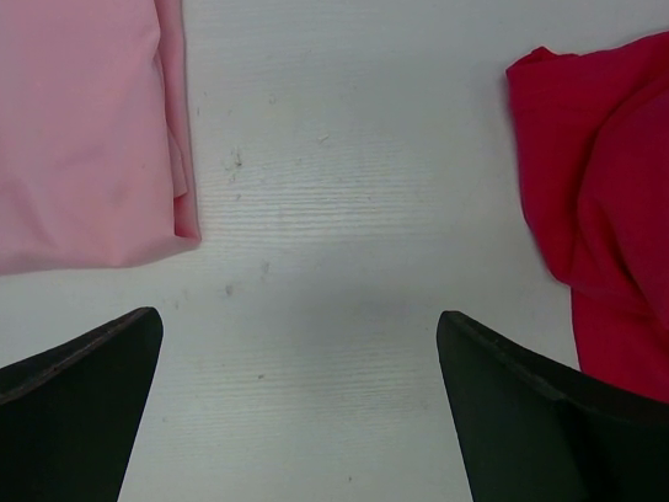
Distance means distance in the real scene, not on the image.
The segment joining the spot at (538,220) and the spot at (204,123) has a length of 22.6 centimetres.
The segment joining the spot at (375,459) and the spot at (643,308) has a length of 19.1 centimetres.
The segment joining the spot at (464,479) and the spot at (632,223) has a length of 19.6 centimetres.
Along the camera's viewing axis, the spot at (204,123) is 32.2 centimetres out.
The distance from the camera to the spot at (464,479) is 32.5 centimetres.
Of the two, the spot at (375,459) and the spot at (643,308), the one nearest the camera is the spot at (643,308).
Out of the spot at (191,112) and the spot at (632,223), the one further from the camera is the spot at (191,112).
